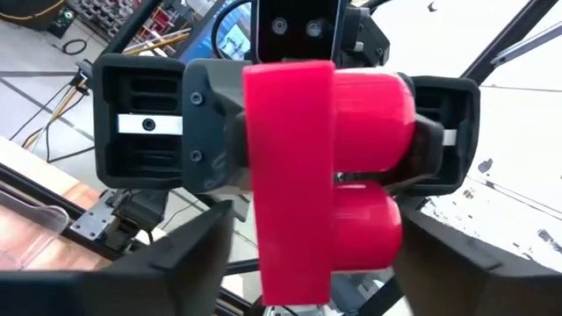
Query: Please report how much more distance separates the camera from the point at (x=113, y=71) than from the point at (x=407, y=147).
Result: ~58mm
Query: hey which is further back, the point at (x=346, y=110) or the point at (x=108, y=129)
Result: the point at (x=108, y=129)
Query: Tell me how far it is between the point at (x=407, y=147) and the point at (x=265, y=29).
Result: ~110mm
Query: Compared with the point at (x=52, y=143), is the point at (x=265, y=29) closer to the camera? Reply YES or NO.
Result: YES
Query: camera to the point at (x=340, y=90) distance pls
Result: ~61mm
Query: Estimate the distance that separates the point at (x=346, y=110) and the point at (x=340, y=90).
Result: ~5mm
